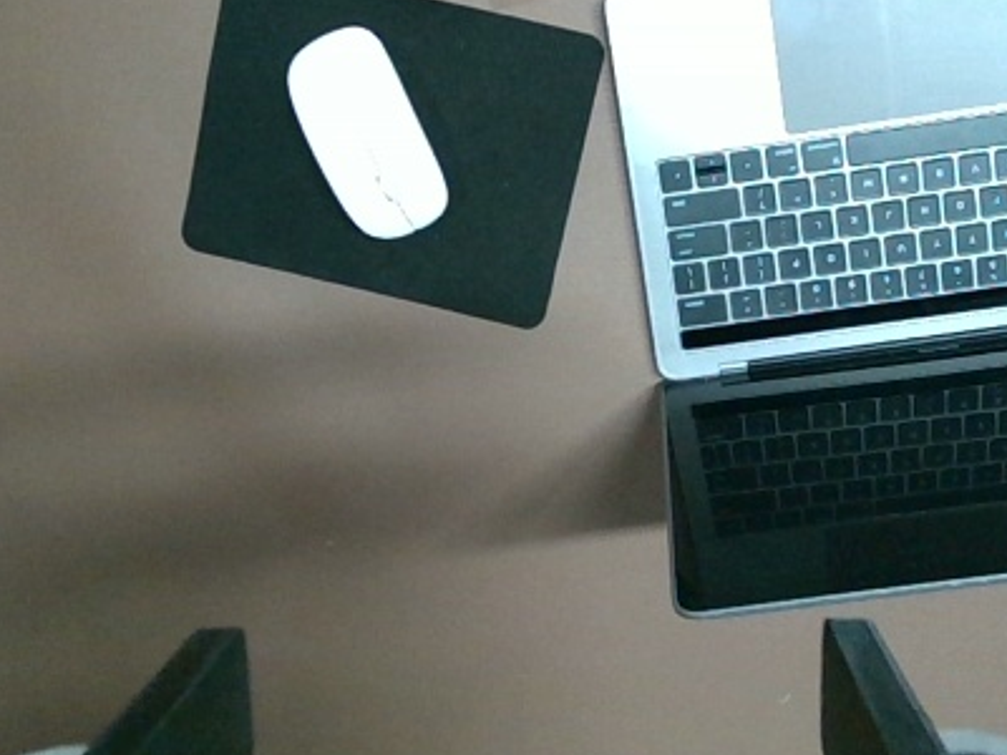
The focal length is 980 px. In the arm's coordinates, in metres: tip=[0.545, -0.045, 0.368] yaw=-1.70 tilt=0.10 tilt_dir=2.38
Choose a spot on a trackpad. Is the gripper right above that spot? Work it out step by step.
Trackpad: pixel (922, 28)
Where the gripper would land: (622, 278)
Gap right in the picture: about 0.156 m
Gap up in the picture: about 0.128 m
Picture right, in the arm's axes = (cos(yaw), sin(yaw)) = (cos(-1.70), sin(-1.70)) = (-0.129, -0.992)
Picture up, in the arm's axes = (-sin(yaw), cos(yaw)) = (0.992, -0.129)
Move = gap right * picture right + gap up * picture up = 0.156 * (-0.129, -0.992) + 0.128 * (0.992, -0.129) = (0.107, -0.171) m
New position = tip + move = (0.545, -0.045) + (0.107, -0.171) = (0.652, -0.216) m
Length of the move = sqrt(0.107^2 + (-0.171)^2) = 0.202 m
Lined up (within 0.02 m)? 0.202 >= 0.02, so no
